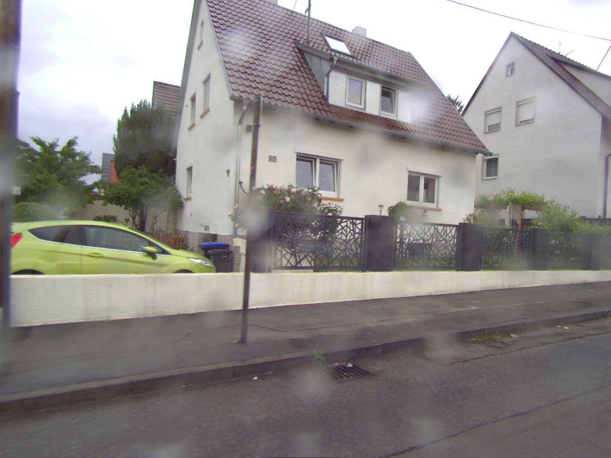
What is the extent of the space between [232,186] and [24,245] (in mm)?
5007

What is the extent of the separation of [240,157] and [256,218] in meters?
4.41

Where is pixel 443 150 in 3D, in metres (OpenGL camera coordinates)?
(5.22, 2.85, -14.20)

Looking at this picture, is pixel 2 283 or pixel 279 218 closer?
pixel 2 283

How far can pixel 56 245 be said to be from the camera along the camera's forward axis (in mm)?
6420

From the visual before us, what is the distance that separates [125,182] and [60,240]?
970 cm

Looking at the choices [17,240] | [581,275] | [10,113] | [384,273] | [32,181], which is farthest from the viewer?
[32,181]

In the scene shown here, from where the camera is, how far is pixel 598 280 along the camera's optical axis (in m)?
10.9

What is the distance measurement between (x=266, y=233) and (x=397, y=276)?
3.04 metres

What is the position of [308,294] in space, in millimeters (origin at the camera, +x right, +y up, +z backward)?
(58, -1154, -6898)

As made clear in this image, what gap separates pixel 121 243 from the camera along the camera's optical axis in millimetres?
6883

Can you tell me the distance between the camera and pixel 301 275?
6834 millimetres

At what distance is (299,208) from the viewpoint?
8.21m

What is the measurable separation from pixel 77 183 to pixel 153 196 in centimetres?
336

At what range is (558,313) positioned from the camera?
6.91 m

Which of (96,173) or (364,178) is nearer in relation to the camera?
(364,178)

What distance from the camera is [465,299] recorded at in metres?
7.88

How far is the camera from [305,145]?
11.3 m

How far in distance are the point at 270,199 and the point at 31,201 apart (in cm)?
1021

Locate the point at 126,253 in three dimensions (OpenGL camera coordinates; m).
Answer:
(-3.28, -0.43, -6.92)

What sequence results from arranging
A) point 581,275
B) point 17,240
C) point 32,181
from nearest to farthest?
1. point 17,240
2. point 581,275
3. point 32,181

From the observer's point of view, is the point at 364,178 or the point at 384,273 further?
the point at 364,178

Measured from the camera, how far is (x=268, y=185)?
871 cm
